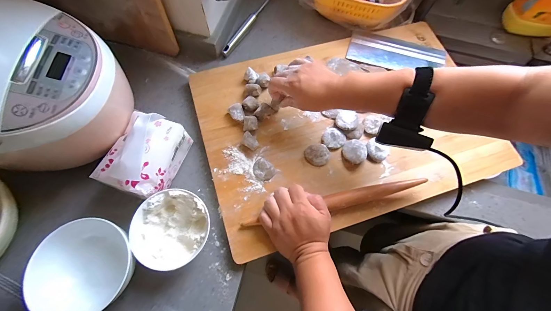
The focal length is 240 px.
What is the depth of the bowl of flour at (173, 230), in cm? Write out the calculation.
Edges: (169, 188), (169, 270)
Real span ≈ 13.0 cm
Span in pixels = 270 − 188 = 82 px
Depth = focal length × real span / span in pixels = 240 × 13.0 / 82 = 38.0 cm
